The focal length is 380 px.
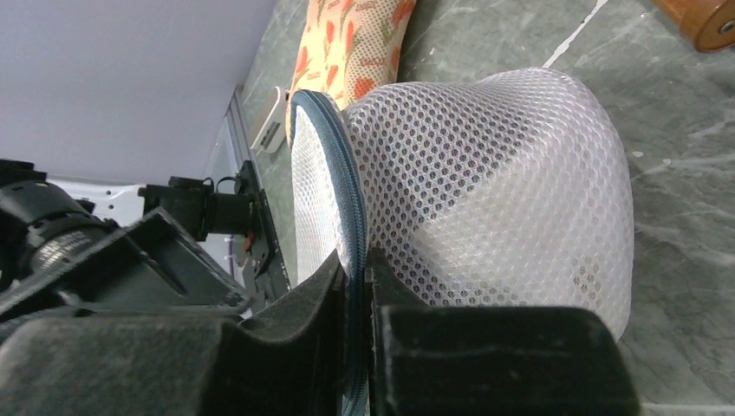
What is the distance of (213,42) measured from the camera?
2.148 feet

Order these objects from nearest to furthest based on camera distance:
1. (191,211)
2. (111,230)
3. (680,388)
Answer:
1. (680,388)
2. (111,230)
3. (191,211)

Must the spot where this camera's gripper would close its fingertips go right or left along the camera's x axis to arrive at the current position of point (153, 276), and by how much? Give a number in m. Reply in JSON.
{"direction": "left", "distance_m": 0.117}

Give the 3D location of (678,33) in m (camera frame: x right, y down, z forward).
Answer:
(0.149, -0.085, 0.182)

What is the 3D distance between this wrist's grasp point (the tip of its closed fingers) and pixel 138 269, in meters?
0.140

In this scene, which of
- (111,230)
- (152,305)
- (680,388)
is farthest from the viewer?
(111,230)

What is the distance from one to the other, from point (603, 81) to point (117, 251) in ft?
0.941

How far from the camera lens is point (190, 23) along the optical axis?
62.0 centimetres

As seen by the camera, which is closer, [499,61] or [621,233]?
[621,233]

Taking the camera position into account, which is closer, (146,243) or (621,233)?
(621,233)

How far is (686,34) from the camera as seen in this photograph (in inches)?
6.30

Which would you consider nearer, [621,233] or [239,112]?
[621,233]

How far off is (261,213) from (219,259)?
199mm

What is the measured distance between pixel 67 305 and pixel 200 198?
0.332 metres

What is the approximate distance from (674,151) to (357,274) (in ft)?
0.554

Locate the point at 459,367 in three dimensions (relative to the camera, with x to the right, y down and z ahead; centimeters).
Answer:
(0.7, 1.3, 3.1)

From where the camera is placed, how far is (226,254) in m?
0.668

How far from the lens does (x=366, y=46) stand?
0.315 metres

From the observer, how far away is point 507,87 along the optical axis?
163 millimetres

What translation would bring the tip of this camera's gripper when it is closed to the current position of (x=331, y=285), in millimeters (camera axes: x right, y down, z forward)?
(-5, 2, -52)

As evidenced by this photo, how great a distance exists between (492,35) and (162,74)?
0.619 metres

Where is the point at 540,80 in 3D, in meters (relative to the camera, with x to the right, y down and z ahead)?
(0.073, -0.055, 0.163)

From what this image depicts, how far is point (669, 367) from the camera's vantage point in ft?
0.565

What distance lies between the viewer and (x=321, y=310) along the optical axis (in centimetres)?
8.0

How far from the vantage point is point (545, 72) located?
0.549ft

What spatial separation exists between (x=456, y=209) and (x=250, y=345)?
0.359 feet

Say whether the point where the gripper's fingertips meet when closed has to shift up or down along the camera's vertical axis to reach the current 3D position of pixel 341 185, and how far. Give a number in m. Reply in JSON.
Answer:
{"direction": "up", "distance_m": 0.025}
